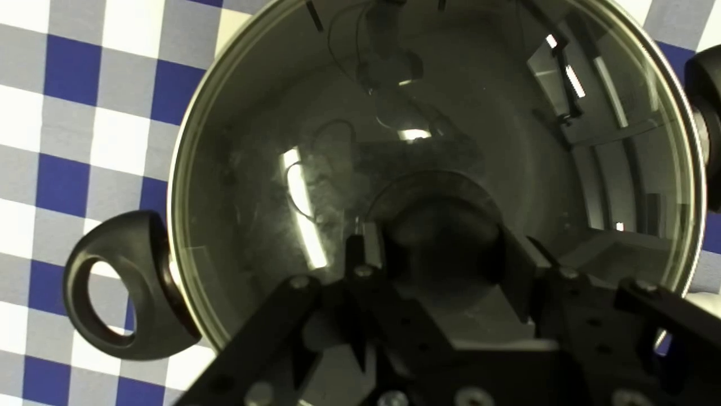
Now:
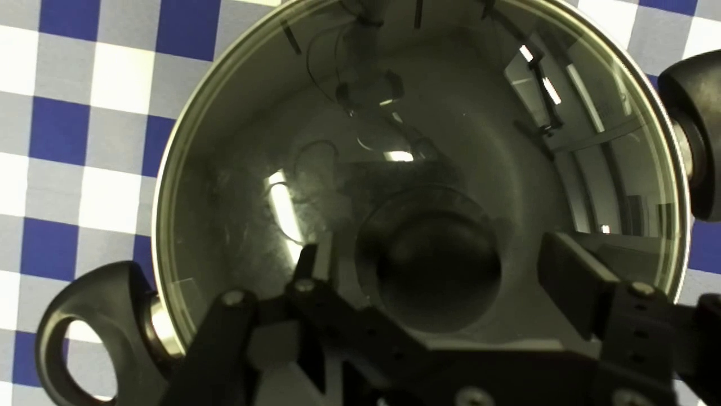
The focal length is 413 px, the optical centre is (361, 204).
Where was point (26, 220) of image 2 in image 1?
[40, 156]
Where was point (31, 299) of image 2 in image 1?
[45, 231]
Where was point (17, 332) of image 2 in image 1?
[32, 261]
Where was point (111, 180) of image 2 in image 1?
[121, 122]
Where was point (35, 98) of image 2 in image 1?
[49, 36]
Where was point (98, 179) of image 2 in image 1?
[109, 120]
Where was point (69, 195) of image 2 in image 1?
[81, 134]
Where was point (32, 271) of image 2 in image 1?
[46, 205]
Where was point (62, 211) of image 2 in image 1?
[75, 149]
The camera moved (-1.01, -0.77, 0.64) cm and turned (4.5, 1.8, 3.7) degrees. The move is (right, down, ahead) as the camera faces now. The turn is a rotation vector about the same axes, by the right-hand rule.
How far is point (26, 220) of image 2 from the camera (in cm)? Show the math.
In image 1: (40, 156)
Lens distortion: small
Without the rotation = (40, 156) rotated by (-4.5, -1.8, -3.7) degrees = (19, 209)
Shift in y = 209 - 220 = -11 px
Pixels from centre = 209 - 204 = 5 px
Depth = (focal length · move down - pixels from centre · move ahead) / shift = (413 · (-0.77) - 5 · 0.64) / (-11) = (-318.01 - 3.2) / (-11) = -321.21 / (-11) = 29.2 cm
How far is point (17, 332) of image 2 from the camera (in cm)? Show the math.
In image 1: (32, 261)
Lens distortion: small
Without the rotation = (32, 261) rotated by (-4.5, -1.8, -3.7) degrees = (10, 319)
Shift in y = 319 - 332 = -13 px
Pixels from centre = 319 - 204 = 115 px
Depth = (focal length · move down - pixels from centre · move ahead) / shift = (413 · (-0.77) - 115 · 0.64) / (-13) = (-318.01 - 73.6) / (-13) = -391.61 / (-13) = 30.1 cm
